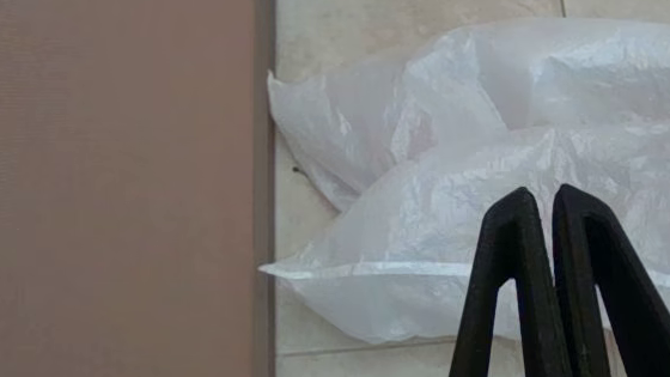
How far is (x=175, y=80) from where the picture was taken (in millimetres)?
608

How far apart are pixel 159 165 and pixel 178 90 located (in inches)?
2.82

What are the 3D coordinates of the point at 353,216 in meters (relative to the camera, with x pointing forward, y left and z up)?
(0.630, -0.015, -0.022)

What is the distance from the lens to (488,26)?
73.3 centimetres

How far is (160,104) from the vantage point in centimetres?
58.1

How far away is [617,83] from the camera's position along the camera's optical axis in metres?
0.669

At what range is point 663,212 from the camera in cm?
57.8

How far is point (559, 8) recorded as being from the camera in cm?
84.4

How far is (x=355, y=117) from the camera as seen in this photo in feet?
2.315

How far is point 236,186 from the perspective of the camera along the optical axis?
2.230 feet

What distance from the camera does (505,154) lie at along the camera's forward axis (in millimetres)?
632

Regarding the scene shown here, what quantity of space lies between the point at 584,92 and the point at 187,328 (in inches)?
15.06

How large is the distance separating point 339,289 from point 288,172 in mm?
193

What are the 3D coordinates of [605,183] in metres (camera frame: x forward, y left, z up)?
(0.598, -0.212, 0.004)

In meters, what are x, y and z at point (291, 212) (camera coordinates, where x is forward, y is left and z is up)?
(0.761, 0.039, -0.024)
